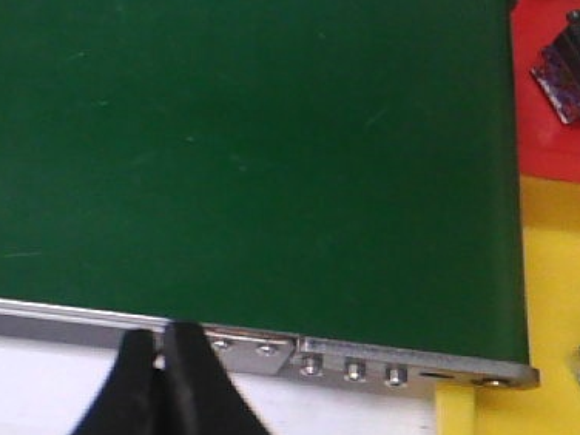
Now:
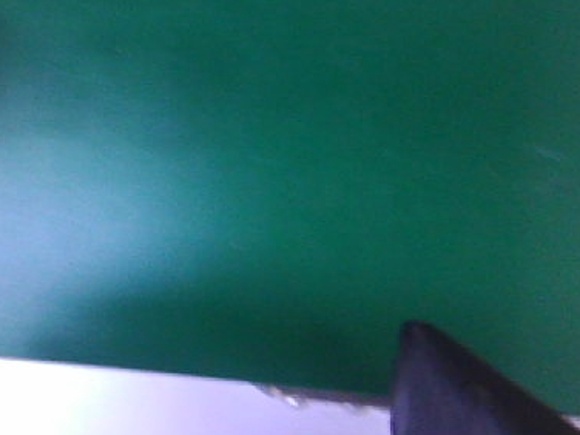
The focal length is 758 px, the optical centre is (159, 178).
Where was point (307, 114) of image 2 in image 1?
[240, 136]
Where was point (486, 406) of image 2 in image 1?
on the gripper
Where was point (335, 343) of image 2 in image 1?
[257, 295]
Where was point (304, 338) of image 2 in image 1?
[234, 291]
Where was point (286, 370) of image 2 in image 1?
[220, 314]
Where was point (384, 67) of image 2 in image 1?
[297, 105]
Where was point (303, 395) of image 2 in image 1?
[233, 333]
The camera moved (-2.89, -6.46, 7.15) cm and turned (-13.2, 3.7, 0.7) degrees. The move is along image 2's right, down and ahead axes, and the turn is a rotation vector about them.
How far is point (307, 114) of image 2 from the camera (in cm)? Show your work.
Match in image 1: (240, 136)
Lens distortion: small
With the camera's turn undone = (240, 136) rotated by (13.2, -3.7, -0.7) degrees = (191, -45)
Disparity in y = -45 - 114 = -159 px
Pixels from centre = -45 - 178 = -223 px
Depth = (focal length * move down - pixels from centre * move ahead) / disparity = (758 * (-6.46) - (-223) * 7.15) / (-159) = (-4896.68 - (-1594.45)) / (-159) = -3302.23 / (-159) = 20.8 cm
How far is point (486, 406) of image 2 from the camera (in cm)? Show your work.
Match in image 1: it moves with the camera, so can't triangulate
Depth by eye ~ 8.8 cm
